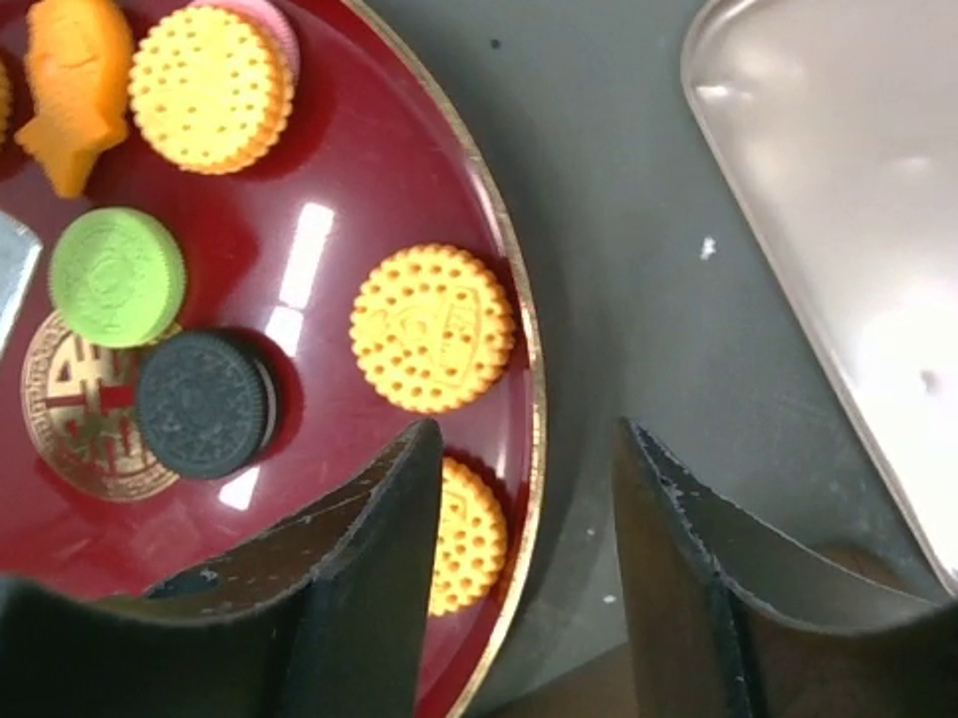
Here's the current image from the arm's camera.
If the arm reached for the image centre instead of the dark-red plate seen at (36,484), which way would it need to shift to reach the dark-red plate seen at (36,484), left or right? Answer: Left.
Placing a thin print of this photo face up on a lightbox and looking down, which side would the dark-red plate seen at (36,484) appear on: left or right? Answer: Left.
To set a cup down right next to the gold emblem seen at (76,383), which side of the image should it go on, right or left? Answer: Left.
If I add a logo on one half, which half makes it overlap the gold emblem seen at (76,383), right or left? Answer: Left.
